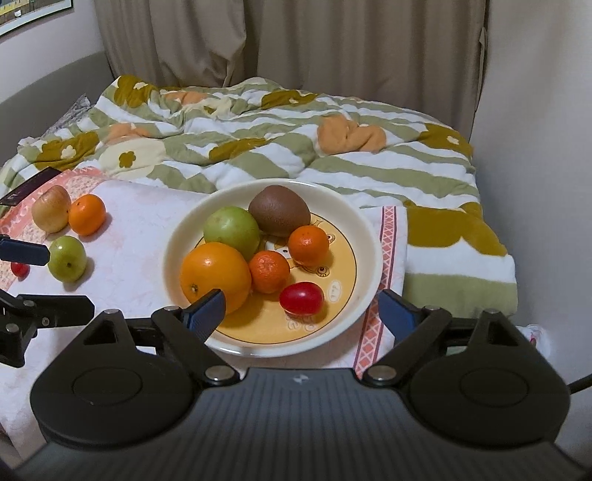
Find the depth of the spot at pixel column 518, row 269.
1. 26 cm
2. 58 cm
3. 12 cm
2
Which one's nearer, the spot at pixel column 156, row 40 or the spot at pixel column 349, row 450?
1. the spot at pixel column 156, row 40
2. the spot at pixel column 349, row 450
2
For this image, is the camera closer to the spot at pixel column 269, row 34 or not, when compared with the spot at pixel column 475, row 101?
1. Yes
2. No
2
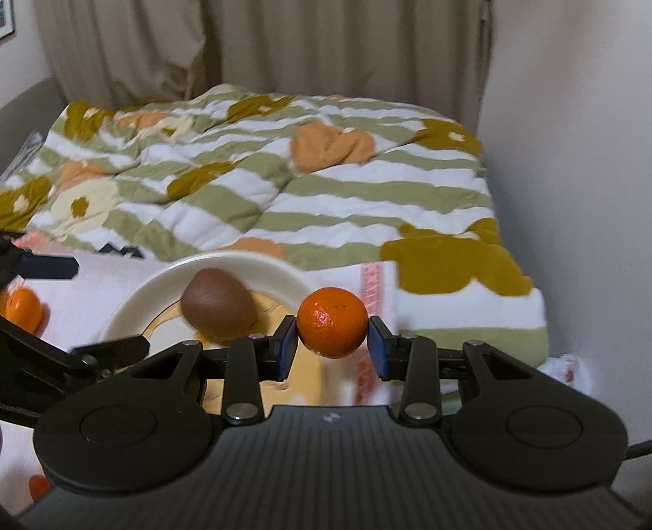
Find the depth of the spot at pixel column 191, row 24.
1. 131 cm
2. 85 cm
2
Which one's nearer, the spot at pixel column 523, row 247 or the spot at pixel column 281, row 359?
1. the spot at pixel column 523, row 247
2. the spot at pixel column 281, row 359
2
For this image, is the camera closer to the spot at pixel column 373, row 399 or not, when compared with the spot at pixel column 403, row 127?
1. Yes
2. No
1
